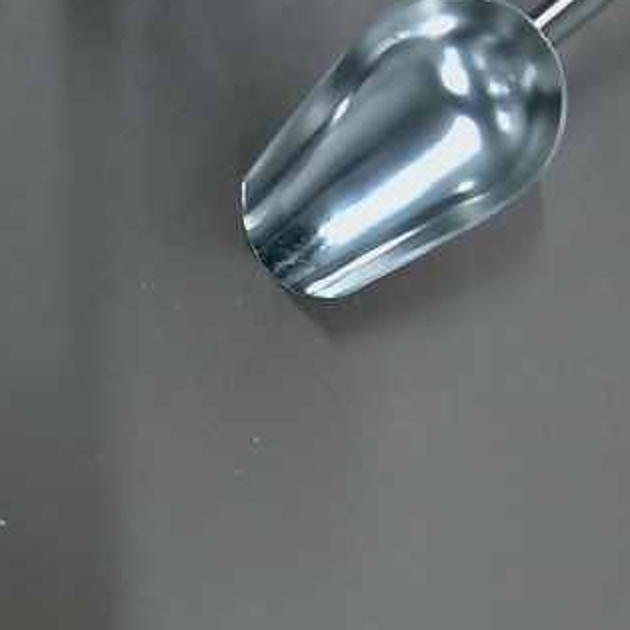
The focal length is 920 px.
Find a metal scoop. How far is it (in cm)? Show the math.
Pixel: (435, 123)
Opposite edges: (403, 0), (558, 139)
Size in the image = sqrt((558 - 403)^2 + (139 - 0)^2) = 208 px
Physical size: about 8.8 cm
Depth = focal length * physical size / size in the image = 920 * 8.8 / 208 = 38.9 cm
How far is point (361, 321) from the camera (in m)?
0.413
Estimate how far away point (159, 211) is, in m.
0.418
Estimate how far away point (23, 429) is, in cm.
40.9
